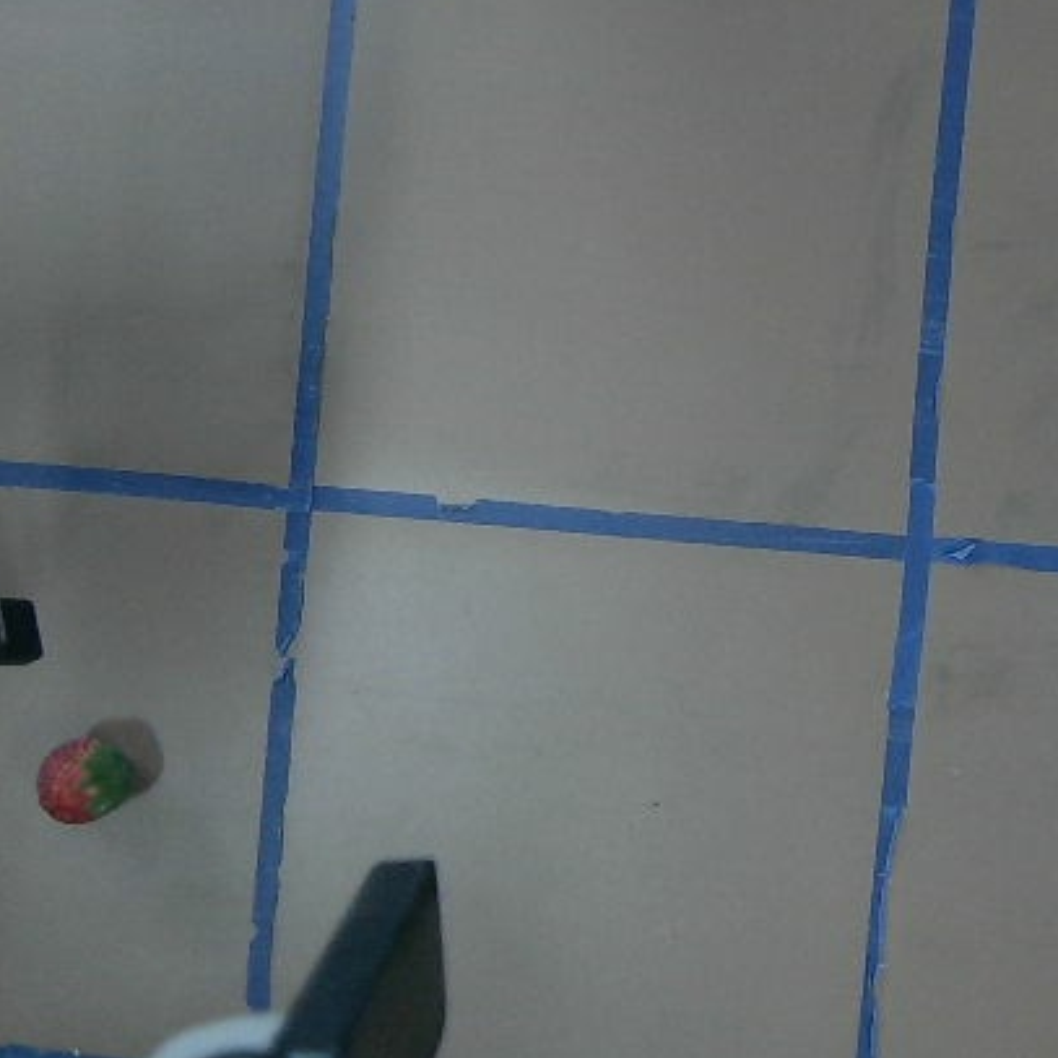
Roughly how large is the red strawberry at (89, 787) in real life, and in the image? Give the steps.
Real size ≈ 3.2 cm
Edges: (53, 751), (112, 810)
Size in the image = √((112 − 53)² + (810 − 751)²) = 83 px
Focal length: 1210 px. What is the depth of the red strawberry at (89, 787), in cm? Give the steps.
Depth = focal length × real size ÷ size in the image = 1210 × 3.2 ÷ 83 = 46.7 cm
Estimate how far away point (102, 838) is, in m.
0.482
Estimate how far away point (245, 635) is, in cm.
47.9
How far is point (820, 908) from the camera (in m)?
0.471
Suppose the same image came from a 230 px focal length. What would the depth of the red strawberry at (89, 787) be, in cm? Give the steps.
Depth = focal length × real size ÷ size in the image = 230 × 3.2 ÷ 83 = 8.9 cm
